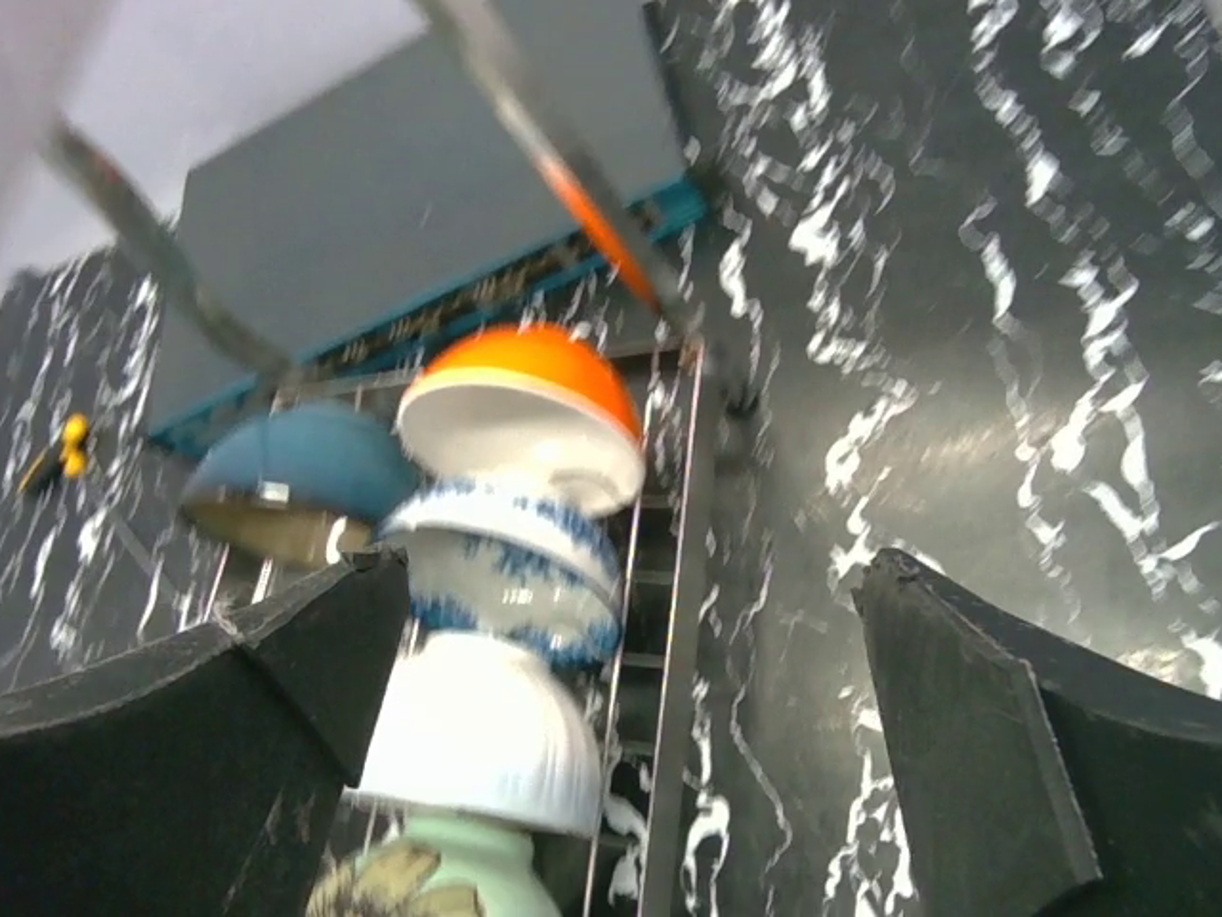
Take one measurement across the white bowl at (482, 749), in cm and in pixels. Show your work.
Real span ≈ 6.7 cm
Opposite edges: (476, 812), (507, 641)
Span in pixels = √((507 - 476)² + (812 - 641)²) = 174 px
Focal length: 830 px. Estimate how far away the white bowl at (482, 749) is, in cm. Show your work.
Depth = focal length · real span / span in pixels = 830 · 6.7 / 174 = 32.0 cm
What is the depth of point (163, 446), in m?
0.625
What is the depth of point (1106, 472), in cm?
37.7
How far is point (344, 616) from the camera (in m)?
0.121
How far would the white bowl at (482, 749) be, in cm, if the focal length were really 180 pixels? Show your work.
Depth = focal length · real span / span in pixels = 180 · 6.7 / 174 = 6.9 cm
